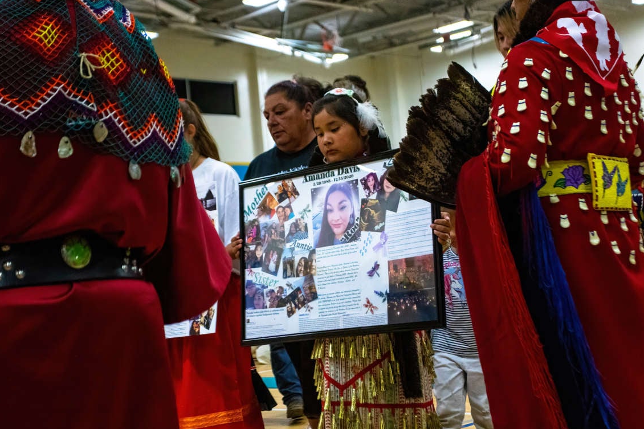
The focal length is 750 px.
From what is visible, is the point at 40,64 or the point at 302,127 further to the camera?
the point at 302,127

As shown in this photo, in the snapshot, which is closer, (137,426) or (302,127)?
(137,426)

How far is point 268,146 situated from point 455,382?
10.6 metres

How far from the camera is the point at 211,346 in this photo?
3.32 m

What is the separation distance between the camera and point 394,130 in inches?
605

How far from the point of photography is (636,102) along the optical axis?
228 centimetres

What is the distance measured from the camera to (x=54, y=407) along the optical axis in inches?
54.2

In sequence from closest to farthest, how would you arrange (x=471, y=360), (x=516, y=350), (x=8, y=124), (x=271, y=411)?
(x=8, y=124) < (x=516, y=350) < (x=471, y=360) < (x=271, y=411)

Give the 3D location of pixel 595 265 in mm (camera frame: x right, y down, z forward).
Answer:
(748, 140, 2054)

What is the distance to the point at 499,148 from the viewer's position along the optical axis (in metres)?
2.02

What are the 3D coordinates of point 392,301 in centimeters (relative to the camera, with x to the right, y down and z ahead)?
(24, 30, 255)

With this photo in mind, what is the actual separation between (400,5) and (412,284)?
36.8ft

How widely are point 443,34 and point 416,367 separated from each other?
11941 millimetres

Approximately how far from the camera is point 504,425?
6.49ft

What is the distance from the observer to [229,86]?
43.5ft

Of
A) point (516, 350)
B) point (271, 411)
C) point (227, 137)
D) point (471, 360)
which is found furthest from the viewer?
point (227, 137)

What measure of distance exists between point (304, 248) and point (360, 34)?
37.7 feet

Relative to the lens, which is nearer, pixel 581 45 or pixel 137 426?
pixel 137 426

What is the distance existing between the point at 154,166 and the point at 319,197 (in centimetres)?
129

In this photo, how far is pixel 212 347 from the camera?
10.9ft

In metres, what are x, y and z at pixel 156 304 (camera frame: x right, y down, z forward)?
(-0.34, 0.19, 1.55)

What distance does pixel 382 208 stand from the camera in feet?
8.72

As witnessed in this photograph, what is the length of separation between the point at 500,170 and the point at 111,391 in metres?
1.16
